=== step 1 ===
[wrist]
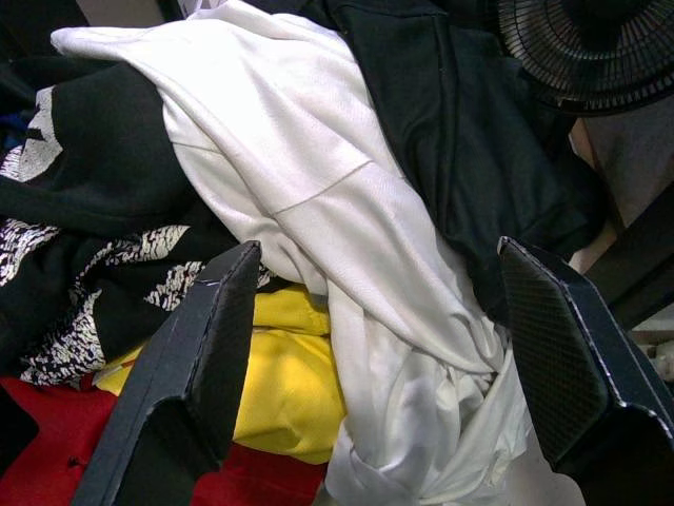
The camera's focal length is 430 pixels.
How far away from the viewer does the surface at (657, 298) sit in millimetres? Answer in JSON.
{"value_mm": 690}
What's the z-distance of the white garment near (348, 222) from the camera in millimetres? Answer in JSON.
{"value_mm": 222}
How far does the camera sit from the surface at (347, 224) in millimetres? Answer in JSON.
{"value_mm": 222}
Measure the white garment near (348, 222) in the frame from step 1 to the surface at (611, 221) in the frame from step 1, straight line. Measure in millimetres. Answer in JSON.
{"value_mm": 901}
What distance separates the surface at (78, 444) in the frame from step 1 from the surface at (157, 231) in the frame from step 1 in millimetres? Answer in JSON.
{"value_mm": 119}
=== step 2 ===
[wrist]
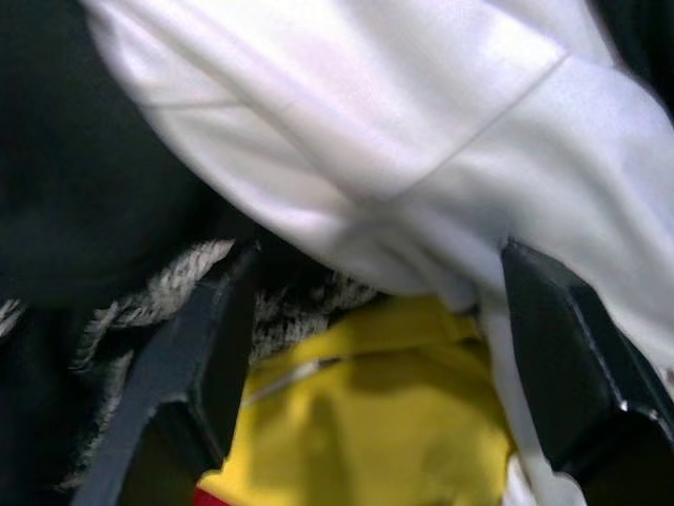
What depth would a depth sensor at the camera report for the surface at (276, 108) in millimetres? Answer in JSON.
{"value_mm": 91}
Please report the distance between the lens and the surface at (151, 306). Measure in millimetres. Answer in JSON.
{"value_mm": 129}
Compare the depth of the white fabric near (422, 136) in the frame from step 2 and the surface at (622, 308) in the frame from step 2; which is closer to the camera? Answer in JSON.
{"value": "white fabric near (422, 136) in the frame from step 2"}
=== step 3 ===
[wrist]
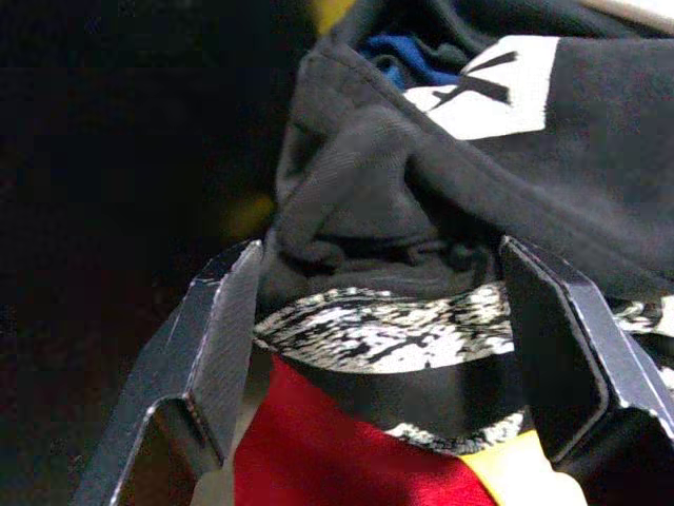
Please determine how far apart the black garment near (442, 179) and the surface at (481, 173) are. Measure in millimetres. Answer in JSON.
{"value_mm": 10}
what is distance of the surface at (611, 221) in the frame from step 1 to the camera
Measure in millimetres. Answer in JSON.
{"value_mm": 907}
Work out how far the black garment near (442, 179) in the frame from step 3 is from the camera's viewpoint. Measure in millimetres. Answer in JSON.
{"value_mm": 115}
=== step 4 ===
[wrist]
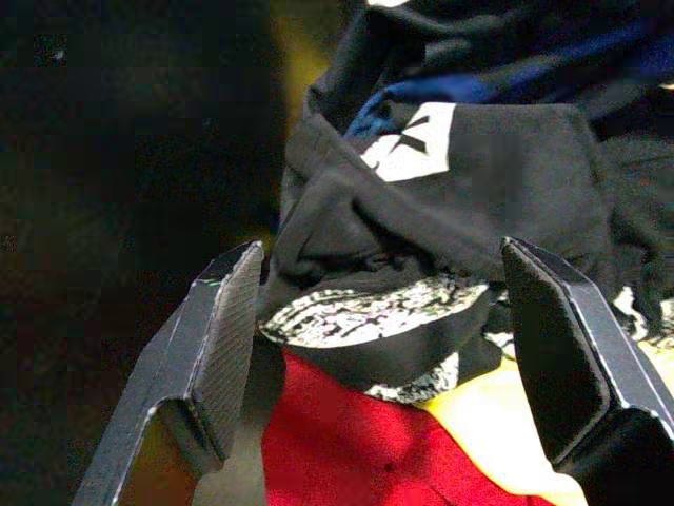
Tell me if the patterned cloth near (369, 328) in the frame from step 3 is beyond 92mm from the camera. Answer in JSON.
{"value": true}
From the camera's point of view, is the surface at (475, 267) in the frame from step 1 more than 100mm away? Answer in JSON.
{"value": true}
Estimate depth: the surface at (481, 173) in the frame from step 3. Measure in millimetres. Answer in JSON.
{"value_mm": 111}
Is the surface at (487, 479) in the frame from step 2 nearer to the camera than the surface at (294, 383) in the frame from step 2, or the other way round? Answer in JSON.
{"value": "surface at (487, 479) in the frame from step 2"}
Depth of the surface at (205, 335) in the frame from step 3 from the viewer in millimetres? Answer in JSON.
{"value_mm": 74}
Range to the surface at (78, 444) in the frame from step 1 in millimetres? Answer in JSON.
{"value_mm": 222}
